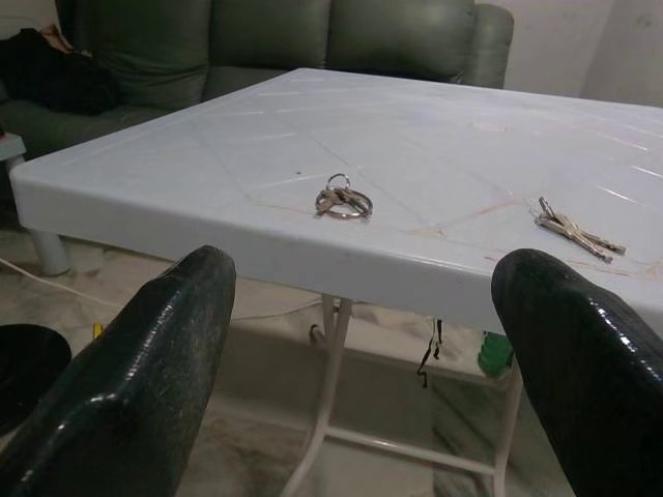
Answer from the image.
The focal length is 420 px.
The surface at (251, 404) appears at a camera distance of 38.6 inches.
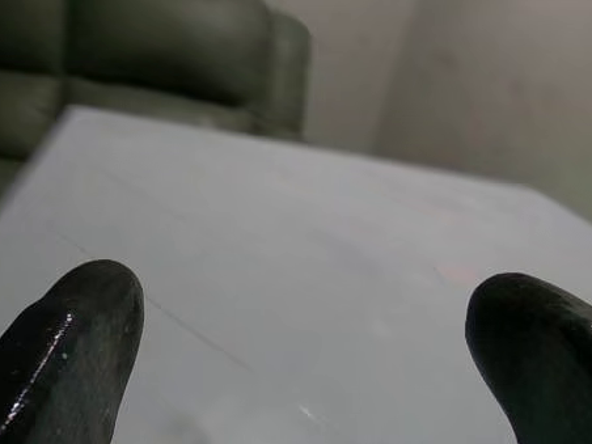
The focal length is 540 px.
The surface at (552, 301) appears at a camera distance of 3.3 inches.
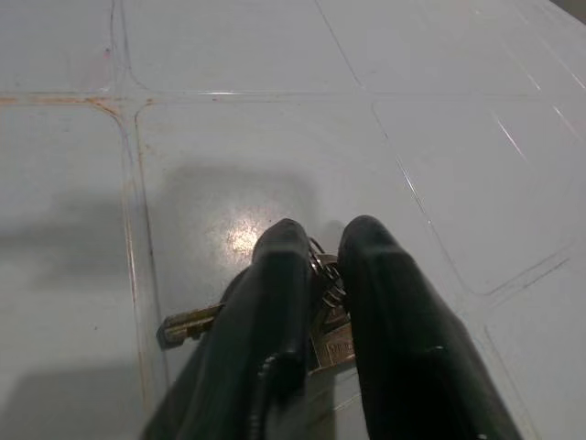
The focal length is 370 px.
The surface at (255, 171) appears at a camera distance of 5.1 inches.
